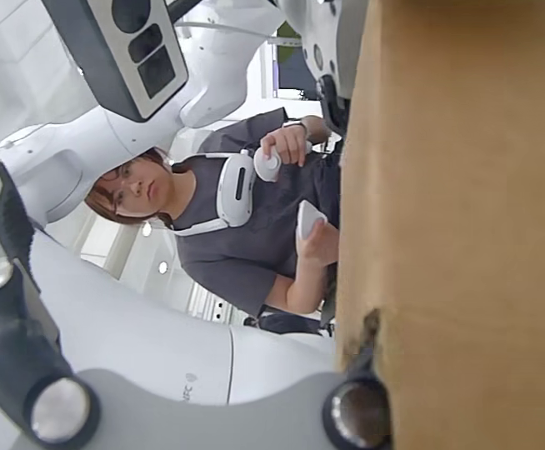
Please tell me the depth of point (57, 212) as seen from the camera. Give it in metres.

Estimated at 0.554 m.

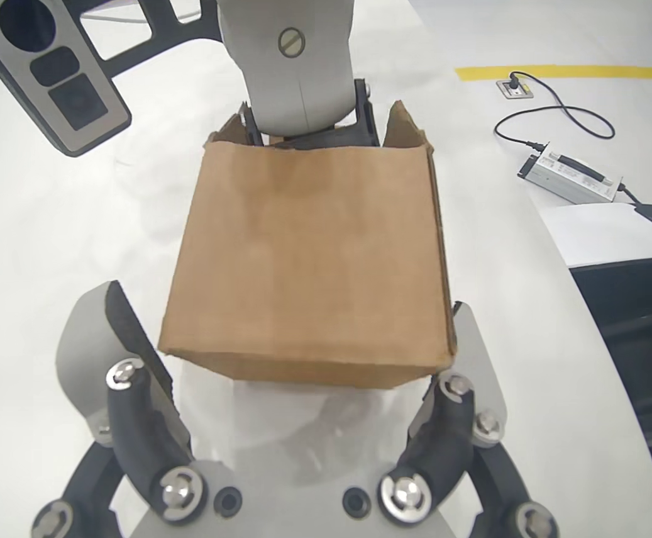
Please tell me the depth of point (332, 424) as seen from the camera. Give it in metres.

Estimated at 0.141 m.

